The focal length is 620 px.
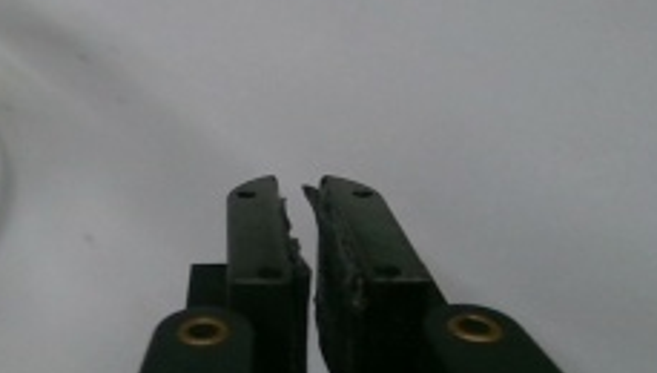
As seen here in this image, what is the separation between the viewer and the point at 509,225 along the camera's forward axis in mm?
169

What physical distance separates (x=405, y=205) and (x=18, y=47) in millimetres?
136

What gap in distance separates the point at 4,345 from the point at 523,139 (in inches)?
5.91

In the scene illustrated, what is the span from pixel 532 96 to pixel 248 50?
8.6 centimetres

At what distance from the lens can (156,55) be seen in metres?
0.194

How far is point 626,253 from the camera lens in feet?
0.546

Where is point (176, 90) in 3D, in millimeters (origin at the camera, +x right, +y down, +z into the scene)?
(-47, -30, 188)

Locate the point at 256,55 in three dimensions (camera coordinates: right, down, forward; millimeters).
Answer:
(-23, -41, 195)

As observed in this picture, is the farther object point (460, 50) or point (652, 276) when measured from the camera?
point (460, 50)

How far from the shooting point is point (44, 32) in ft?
0.649

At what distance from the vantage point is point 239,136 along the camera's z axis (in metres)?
0.181

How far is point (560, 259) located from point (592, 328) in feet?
0.059

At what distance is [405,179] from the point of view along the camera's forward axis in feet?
0.575

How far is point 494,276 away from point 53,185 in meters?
0.123

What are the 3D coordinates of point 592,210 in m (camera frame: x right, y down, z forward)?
(0.068, 0.006, 0.172)

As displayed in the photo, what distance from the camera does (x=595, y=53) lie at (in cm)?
19.7

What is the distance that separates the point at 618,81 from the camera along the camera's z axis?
19.2 cm

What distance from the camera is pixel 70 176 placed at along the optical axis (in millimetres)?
173

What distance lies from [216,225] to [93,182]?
1.55 inches

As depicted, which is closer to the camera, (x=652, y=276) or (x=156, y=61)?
(x=652, y=276)

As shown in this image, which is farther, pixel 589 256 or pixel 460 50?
pixel 460 50
